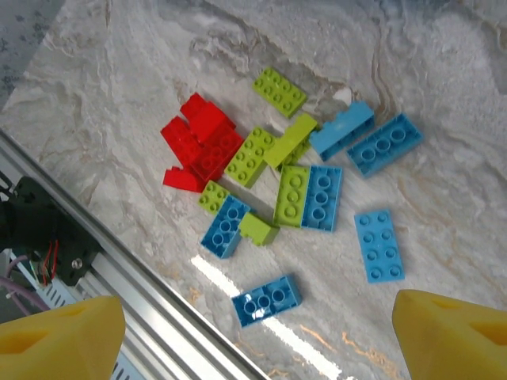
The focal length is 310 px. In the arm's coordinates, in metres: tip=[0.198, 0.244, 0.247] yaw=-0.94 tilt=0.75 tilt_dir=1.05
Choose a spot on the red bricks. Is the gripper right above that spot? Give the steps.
Red bricks: pixel (202, 146)
Going straight down, the gripper lands at: (339, 275)
Error right in the picture ~ -0.144 m
Error up in the picture ~ 0.147 m
Picture right, in the arm's axes = (cos(yaw), sin(yaw)) = (cos(-0.94), sin(-0.94)) = (0.590, -0.808)
Picture up, in the arm's axes = (-sin(yaw), cos(yaw)) = (0.808, 0.590)
Move = error right * picture right + error up * picture up = -0.144 * (0.590, -0.808) + 0.147 * (0.808, 0.590) = (0.034, 0.203) m
Target = tip + move = (0.198, 0.244) + (0.034, 0.203) = (0.232, 0.447) m
Distance to move = sqrt(0.034**2 + 0.203**2) = 0.206 m
Lined up (within 0.02 m)? 0.206 >= 0.02, so no
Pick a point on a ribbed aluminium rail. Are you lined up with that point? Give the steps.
Ribbed aluminium rail: pixel (158, 324)
Going straight down, the gripper lands at: (339, 275)
Error right in the picture ~ -0.215 m
Error up in the picture ~ -0.059 m
Picture right, in the arm's axes = (cos(yaw), sin(yaw)) = (cos(-0.94), sin(-0.94)) = (0.590, -0.808)
Picture up, in the arm's axes = (-sin(yaw), cos(yaw)) = (0.808, 0.590)
Move = error right * picture right + error up * picture up = -0.215 * (0.590, -0.808) + (-0.059) * (0.808, 0.590) = (-0.175, 0.139) m
Target = tip + move = (0.198, 0.244) + (-0.175, 0.139) = (0.023, 0.383) m
Distance to move = sqrt((-0.175)**2 + 0.139**2) = 0.223 m
Lined up (within 0.02 m)? 0.223 >= 0.02, so no
